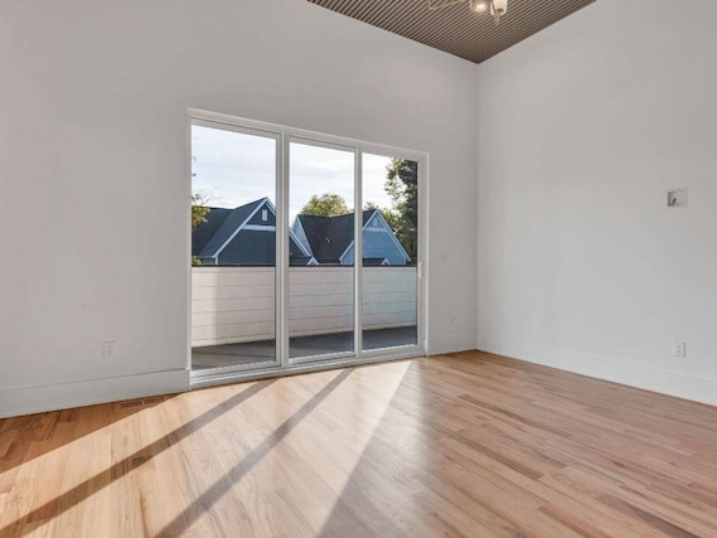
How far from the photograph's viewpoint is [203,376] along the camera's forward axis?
12.2 feet

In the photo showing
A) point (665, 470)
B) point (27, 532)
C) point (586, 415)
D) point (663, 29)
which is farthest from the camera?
point (663, 29)

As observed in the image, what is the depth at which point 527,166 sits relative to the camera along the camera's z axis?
471cm

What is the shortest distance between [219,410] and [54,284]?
1.49 metres

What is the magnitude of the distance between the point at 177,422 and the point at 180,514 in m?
1.12

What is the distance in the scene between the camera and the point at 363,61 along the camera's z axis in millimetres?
4473

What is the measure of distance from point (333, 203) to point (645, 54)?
3.10m

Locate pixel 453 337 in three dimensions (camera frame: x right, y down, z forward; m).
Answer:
(1.14, 0.82, 5.13)

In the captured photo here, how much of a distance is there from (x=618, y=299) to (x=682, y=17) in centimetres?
239

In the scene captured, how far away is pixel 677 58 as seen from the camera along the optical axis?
3.46 m

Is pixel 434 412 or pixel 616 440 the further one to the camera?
pixel 434 412

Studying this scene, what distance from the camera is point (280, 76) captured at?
399cm

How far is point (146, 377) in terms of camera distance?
3.40 meters

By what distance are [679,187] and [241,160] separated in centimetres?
375

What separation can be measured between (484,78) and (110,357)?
16.4ft

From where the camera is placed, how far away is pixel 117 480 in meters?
2.11

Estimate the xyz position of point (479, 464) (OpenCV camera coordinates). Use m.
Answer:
(0.64, 1.04, 2.25)

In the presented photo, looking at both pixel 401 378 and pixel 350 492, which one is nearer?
pixel 350 492

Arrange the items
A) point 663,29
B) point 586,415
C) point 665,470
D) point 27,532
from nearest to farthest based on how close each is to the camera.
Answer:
point 27,532
point 665,470
point 586,415
point 663,29

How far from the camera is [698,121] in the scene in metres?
3.33

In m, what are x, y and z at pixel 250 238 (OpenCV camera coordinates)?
(-1.00, -0.28, 3.95)

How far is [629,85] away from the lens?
12.4 feet
